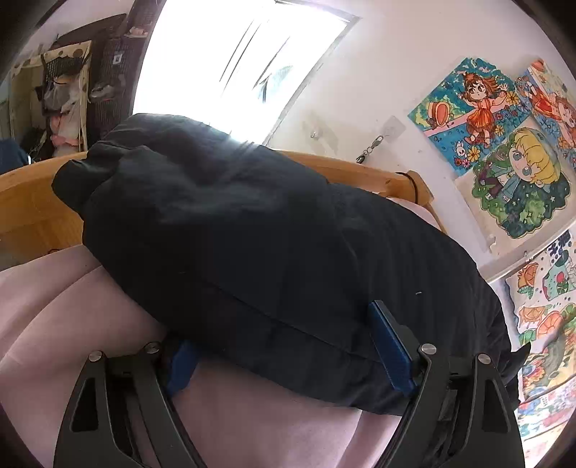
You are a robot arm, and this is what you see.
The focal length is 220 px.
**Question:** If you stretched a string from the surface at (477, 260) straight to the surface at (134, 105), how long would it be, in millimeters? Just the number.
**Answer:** 1634

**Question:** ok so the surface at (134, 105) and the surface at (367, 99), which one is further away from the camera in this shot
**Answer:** surface at (134, 105)

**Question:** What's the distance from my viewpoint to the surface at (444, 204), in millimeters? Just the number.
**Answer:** 503

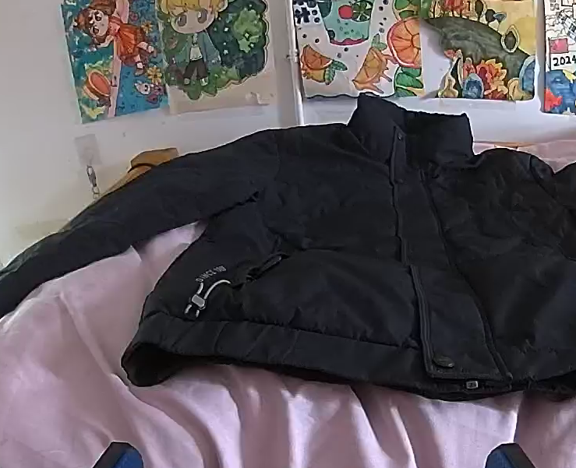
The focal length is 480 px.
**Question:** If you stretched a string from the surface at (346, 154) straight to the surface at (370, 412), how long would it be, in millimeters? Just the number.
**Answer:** 546

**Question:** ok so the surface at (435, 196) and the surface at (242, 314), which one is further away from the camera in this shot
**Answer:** surface at (435, 196)

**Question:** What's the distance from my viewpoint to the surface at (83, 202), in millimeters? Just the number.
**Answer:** 1200

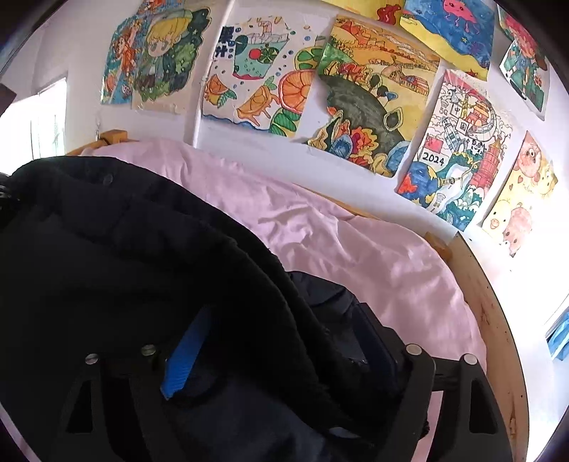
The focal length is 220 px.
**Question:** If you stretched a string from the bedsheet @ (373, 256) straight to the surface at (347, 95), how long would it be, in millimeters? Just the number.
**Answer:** 348

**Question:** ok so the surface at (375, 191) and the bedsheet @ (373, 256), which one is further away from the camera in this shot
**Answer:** surface at (375, 191)

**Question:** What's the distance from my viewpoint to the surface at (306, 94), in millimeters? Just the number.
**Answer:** 402

